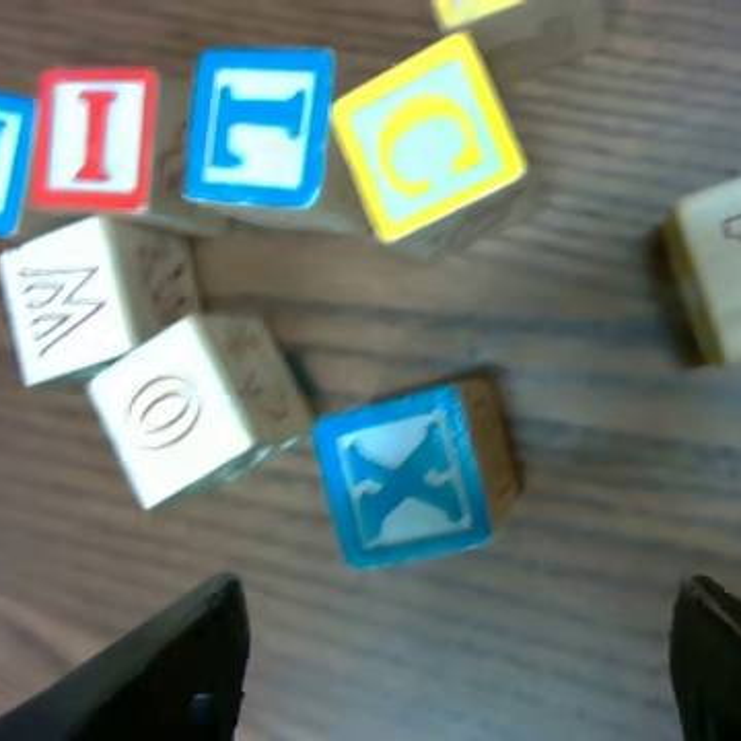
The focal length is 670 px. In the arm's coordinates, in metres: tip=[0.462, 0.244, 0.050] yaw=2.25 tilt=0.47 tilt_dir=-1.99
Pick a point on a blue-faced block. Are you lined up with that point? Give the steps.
Blue-faced block: at (422, 484)
Where the gripper would land: (511, 520)
Offset right in the image ≈ -0.011 m
Offset up in the image ≈ 0.013 m
Image right, in the arm's axes = (cos(yaw), sin(yaw)) = (cos(2.25), sin(2.25)) = (-0.628, 0.778)
Image up, in the arm's axes = (-sin(yaw), cos(yaw)) = (-0.778, -0.628)
Move = offset right · image right + offset up · image up = -0.011 · (-0.628, 0.778) + 0.013 · (-0.778, -0.628) = (-0.003, -0.017) m
Target = tip + move = (0.462, 0.244) + (-0.003, -0.017) = (0.459, 0.227) m
Length of the move = √((-0.003)² + (-0.017)²) = 0.017 m
Lined up (within 0.02 m)? 0.017 < 0.02, so yes
